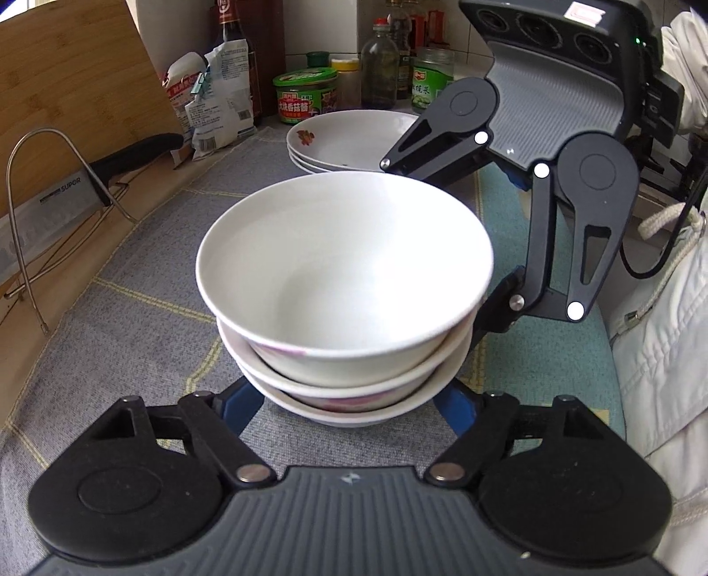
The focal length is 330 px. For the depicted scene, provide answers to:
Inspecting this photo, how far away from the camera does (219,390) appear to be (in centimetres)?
16.7

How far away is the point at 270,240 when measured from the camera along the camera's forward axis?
0.143 m

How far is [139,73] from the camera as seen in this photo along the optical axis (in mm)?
255

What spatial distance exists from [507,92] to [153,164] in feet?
1.524

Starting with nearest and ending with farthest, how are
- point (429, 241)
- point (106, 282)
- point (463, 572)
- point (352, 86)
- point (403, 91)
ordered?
point (463, 572) → point (429, 241) → point (106, 282) → point (352, 86) → point (403, 91)

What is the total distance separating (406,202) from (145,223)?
0.276m

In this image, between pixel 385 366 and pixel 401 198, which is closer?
pixel 385 366

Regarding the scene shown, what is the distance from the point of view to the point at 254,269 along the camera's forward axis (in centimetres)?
13.5

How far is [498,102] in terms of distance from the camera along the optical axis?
5.56 inches

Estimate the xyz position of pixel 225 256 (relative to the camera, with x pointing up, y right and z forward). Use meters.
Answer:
(0.016, -0.049, 0.123)

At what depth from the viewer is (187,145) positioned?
15.04 inches

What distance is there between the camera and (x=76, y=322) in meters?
0.199

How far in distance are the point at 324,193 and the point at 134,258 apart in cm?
20.7

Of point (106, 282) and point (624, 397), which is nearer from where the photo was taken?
point (624, 397)

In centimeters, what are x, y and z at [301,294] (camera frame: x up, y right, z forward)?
(0.1, -2.2, 14.8)

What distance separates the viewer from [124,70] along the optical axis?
23.6 centimetres

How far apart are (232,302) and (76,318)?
0.662ft
